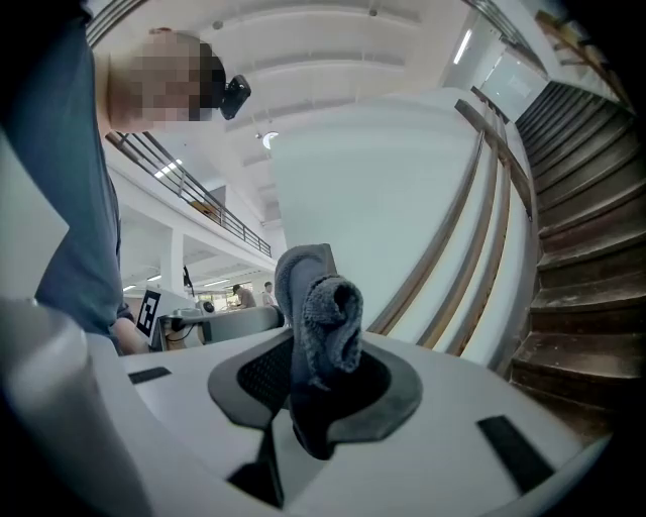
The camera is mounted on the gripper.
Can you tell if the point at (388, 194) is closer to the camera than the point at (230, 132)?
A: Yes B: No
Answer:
A
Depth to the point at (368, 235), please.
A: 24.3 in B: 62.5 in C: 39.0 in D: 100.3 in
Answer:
A
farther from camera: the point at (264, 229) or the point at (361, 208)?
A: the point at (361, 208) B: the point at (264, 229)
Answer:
B
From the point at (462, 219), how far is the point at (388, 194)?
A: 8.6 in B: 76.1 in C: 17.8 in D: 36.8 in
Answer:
C
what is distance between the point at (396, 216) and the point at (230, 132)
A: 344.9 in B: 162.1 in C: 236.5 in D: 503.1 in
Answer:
C
